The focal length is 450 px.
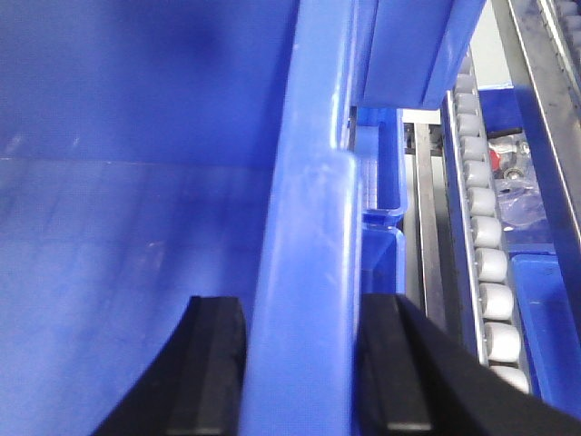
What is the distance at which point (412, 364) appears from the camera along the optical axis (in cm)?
8.7

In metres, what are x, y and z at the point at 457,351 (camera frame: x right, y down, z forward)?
(0.032, 0.029, 0.086)

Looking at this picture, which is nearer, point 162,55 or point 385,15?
point 162,55

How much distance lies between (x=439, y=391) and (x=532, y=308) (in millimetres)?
940

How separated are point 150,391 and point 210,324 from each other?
0.022m

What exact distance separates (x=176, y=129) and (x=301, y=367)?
222 millimetres

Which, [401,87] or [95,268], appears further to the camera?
[401,87]

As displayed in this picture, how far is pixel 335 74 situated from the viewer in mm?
136

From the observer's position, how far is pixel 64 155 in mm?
320

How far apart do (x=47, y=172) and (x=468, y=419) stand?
1.085 feet

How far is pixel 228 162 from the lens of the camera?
0.313 metres

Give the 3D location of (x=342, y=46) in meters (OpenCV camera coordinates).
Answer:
(0.016, -0.049, 0.142)

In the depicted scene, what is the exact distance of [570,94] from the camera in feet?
1.681

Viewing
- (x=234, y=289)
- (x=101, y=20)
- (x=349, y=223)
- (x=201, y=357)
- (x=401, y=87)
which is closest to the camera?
(x=201, y=357)

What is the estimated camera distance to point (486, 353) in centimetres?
37.3

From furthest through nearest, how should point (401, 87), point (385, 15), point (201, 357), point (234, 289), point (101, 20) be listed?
point (401, 87)
point (385, 15)
point (234, 289)
point (101, 20)
point (201, 357)

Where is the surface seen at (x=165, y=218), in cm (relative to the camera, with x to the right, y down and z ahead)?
(-8.5, 1.2, 30.1)

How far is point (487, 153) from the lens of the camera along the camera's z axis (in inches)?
20.09

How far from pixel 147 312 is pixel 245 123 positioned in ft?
0.424

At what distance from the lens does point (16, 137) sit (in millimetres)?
305

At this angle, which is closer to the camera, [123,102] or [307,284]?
[307,284]

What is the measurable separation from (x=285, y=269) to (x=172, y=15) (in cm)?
16.2

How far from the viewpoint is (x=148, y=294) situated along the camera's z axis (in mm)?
273
